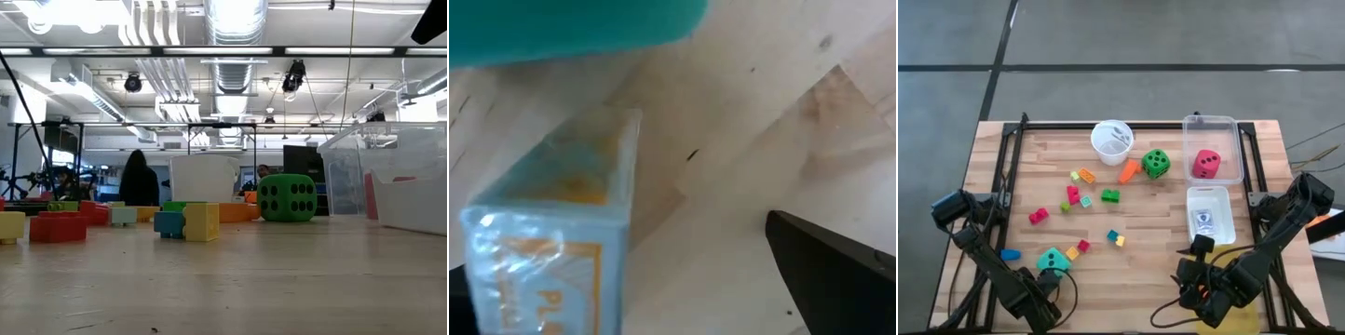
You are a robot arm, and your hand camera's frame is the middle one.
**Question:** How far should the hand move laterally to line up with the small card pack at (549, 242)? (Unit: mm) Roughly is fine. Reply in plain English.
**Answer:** The off-center distance of the small card pack at (549, 242) from the gripper centerline is 26 mm to the left.

